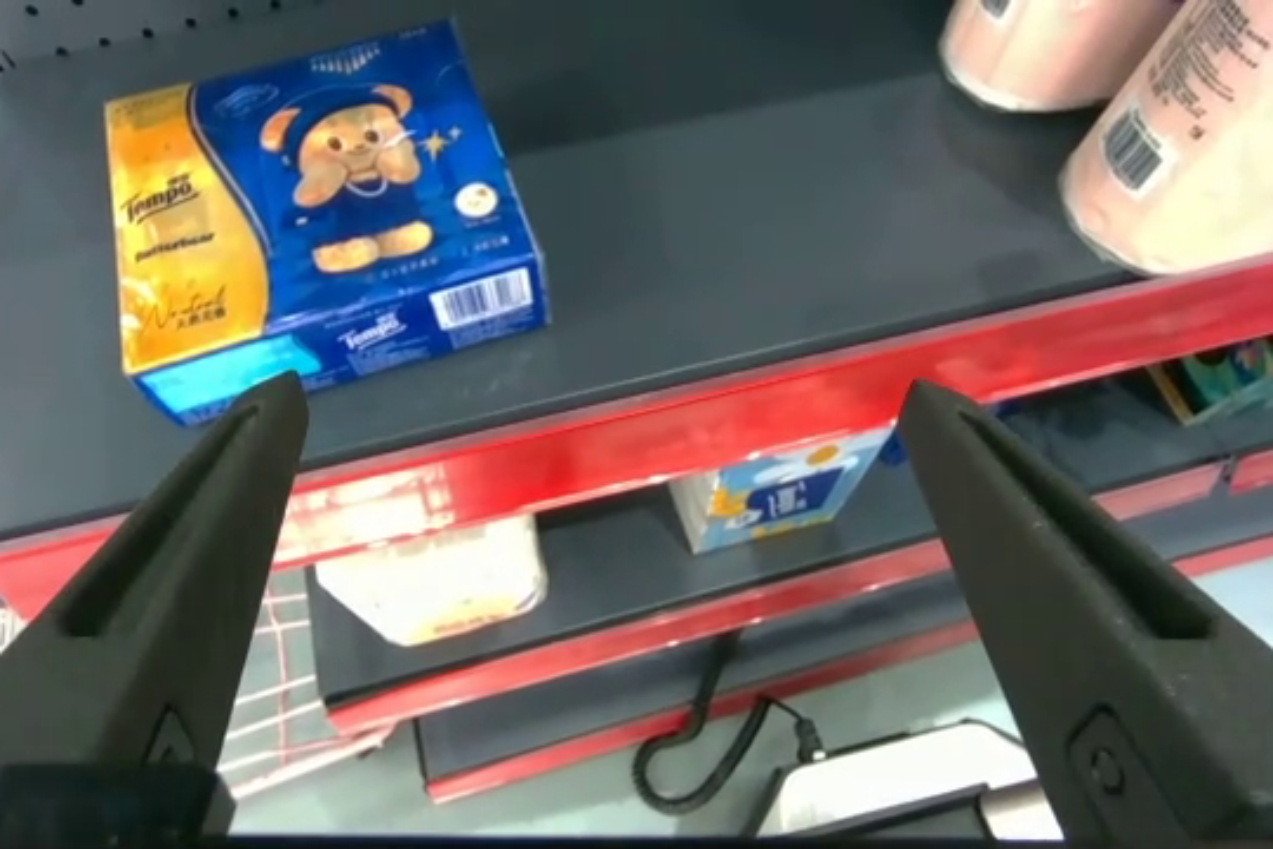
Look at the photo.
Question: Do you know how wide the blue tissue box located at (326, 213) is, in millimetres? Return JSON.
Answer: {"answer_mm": 157}

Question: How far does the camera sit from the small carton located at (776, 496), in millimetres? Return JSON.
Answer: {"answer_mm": 623}

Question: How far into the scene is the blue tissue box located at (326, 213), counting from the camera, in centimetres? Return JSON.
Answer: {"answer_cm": 29.9}

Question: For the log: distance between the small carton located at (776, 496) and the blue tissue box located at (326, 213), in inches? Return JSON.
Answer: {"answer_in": 17.5}

